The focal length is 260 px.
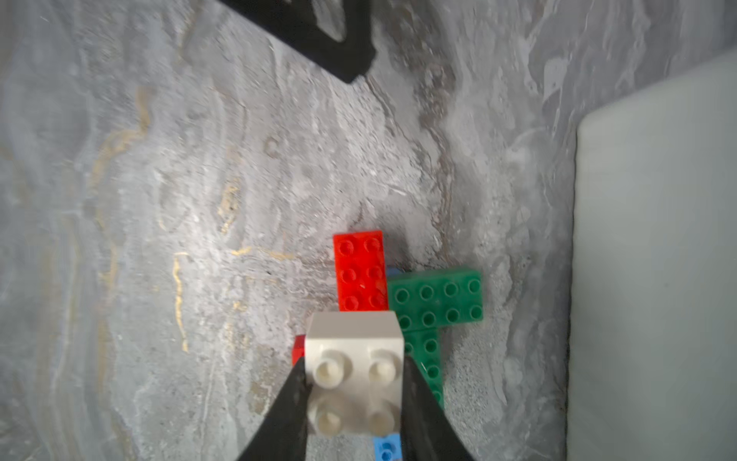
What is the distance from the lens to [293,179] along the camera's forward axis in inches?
7.66

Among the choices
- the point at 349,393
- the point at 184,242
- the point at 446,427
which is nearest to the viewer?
the point at 446,427

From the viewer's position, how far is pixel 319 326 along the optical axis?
0.306 feet

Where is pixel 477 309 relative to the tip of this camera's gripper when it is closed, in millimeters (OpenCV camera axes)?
(80, 2, 78)

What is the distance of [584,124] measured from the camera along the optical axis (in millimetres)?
214

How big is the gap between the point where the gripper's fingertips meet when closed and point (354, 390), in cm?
1.0

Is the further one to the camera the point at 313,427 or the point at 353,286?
the point at 353,286

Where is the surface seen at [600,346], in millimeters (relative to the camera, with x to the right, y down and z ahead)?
(205, 95, 217)

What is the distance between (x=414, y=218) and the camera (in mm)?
208

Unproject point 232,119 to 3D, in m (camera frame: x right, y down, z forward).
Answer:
(-0.091, -0.072, 0.188)

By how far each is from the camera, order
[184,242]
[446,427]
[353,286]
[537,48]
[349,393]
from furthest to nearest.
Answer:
[537,48], [184,242], [353,286], [349,393], [446,427]

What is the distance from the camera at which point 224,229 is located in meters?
0.190

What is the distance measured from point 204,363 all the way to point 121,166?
5.70 inches

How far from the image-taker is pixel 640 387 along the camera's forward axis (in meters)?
0.188

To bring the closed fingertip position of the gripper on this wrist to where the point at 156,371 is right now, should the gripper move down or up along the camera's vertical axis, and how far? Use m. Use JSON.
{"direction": "down", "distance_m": 0.049}

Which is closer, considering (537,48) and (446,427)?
(446,427)

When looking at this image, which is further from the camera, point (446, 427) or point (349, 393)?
point (349, 393)

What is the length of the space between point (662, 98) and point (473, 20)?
134 mm

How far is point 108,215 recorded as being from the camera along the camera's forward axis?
182 millimetres

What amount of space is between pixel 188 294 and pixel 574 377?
0.334m

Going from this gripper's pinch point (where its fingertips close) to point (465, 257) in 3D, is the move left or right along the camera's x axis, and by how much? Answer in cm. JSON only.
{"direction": "right", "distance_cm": 8.9}

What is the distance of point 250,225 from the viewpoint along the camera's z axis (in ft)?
0.631

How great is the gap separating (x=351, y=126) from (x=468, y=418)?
0.248 m

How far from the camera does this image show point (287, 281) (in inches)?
7.77

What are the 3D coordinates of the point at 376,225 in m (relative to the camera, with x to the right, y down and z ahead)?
(0.015, 0.000, 0.204)

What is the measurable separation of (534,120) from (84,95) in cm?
34.0

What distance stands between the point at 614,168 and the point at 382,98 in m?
0.181
